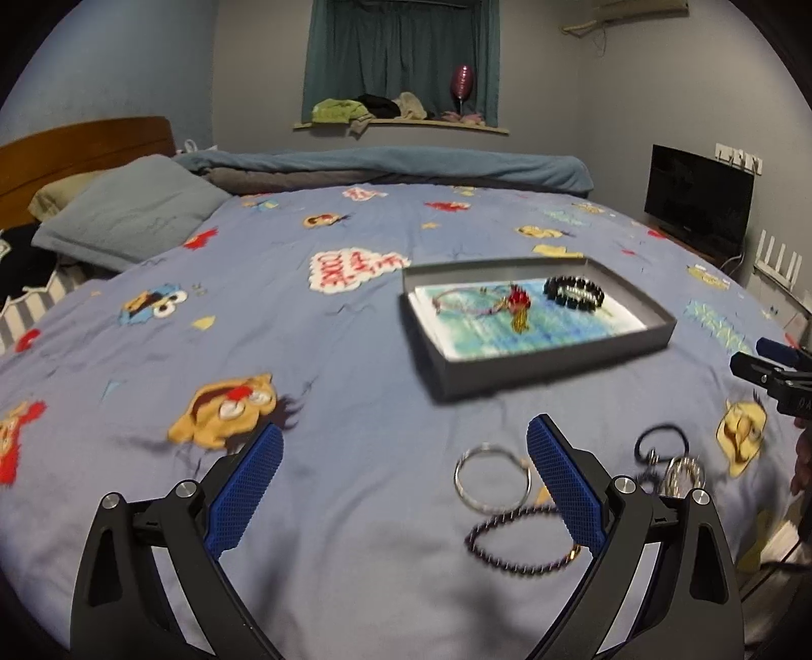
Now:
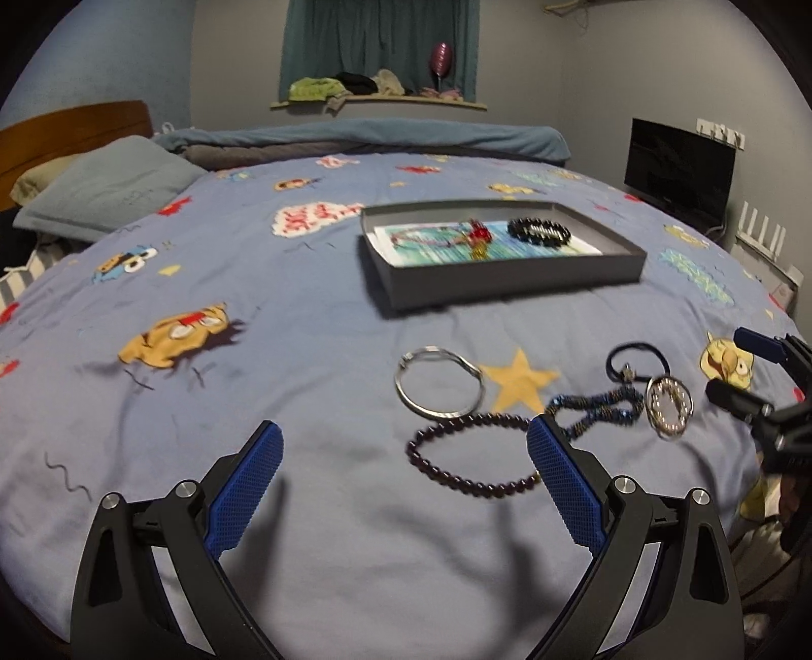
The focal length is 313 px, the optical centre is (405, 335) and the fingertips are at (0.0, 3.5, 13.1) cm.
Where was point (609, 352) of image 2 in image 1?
[638, 437]
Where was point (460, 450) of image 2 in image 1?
[510, 539]
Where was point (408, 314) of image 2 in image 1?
[459, 400]
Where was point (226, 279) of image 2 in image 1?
[268, 344]
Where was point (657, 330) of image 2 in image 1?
[681, 406]
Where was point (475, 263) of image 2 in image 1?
[522, 351]
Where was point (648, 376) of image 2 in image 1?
[670, 457]
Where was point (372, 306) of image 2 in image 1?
[423, 388]
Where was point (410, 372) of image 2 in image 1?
[466, 470]
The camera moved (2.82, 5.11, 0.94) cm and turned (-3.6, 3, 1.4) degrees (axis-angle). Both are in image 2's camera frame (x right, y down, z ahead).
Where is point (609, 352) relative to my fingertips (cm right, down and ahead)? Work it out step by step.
In image 1: (638, 437)
Lens distortion: too large to triangulate
Estimated depth ~ 19.1 cm
Right of the camera ~ 14.7 cm
Down from the camera ~ 1.3 cm
From the fingertips = (right, down, depth) - fingertips = (14.7, 1.3, 19.1) - (0.0, 3.5, 13.1) = (14.7, -2.2, 6.0) cm
Is that point where the fingertips would close? no
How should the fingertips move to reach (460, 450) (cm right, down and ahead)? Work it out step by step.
In image 1: (510, 539)
Lens distortion: too large to triangulate
Estimated depth ~ 14.7 cm
Right of the camera ~ 2.7 cm
Down from the camera ~ 5.7 cm
From the fingertips = (right, down, depth) - fingertips = (2.7, 5.7, 14.7) - (0.0, 3.5, 13.1) = (2.7, 2.2, 1.6) cm
Is that point where the fingertips would close? no
